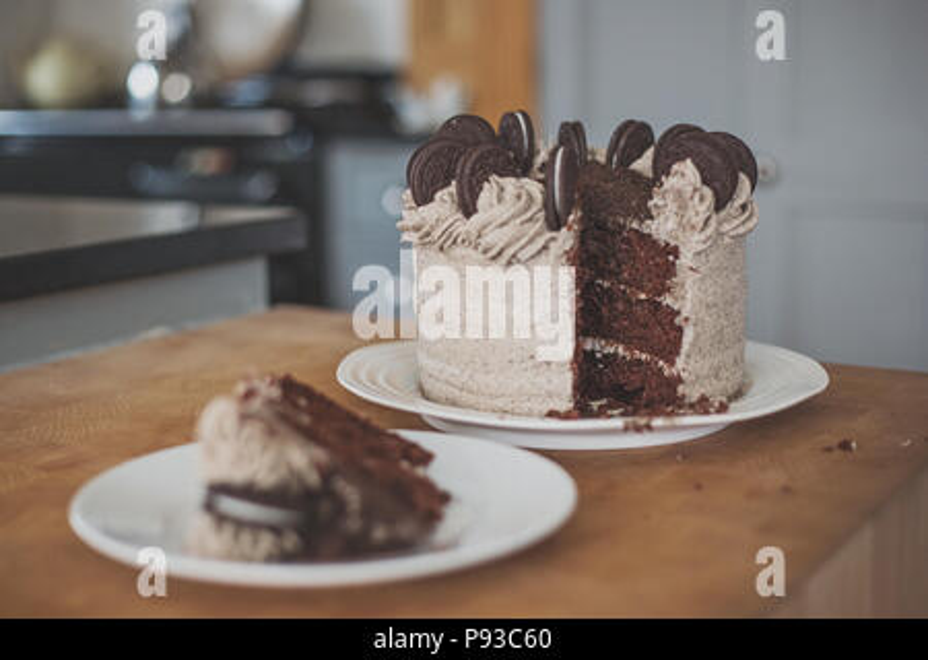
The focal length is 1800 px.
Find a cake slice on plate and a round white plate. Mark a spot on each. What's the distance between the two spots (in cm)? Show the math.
Cake slice on plate: pixel (306, 479), depth ≈ 73.4 cm
Round white plate: pixel (452, 547), depth ≈ 75.1 cm
Offset across the image ≈ 6.7 cm
Depth offset = 75.1 − 73.4 = 1.7 cm
Distance = √(offset across the image² + depth offset²) = √(6.7² + 1.7²) = 6.9 cm
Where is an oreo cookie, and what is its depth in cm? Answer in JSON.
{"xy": [559, 186], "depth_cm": 91.9}
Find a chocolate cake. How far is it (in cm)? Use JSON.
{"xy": [609, 256], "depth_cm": 102.3}
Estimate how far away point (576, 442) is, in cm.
90.2
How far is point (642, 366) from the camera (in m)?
1.001
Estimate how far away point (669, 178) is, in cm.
98.0
